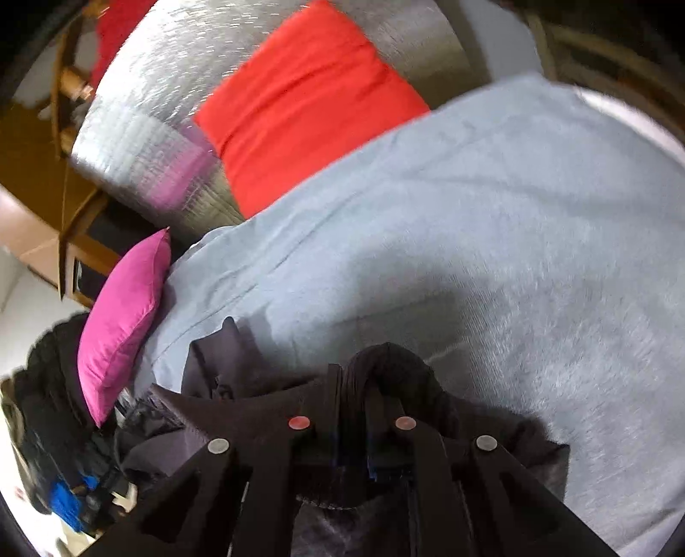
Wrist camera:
Operator: Guess how far pixel <500, 416> is from the lens. Report lengths in cm.
Robot: ~11.3 cm.
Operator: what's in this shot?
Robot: A gripper with dark clothing at its fingers over a bed with a light blue-grey cover, with bright cushions and a shiny silver headboard-like panel behind.
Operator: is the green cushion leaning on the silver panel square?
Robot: No green one there; that cushion is red.
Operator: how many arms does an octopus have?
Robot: Eight.
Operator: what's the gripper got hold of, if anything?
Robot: Dark fabric, looks like clothing.
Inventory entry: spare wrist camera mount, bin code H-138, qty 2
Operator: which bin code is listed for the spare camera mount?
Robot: The bin code is H-138.
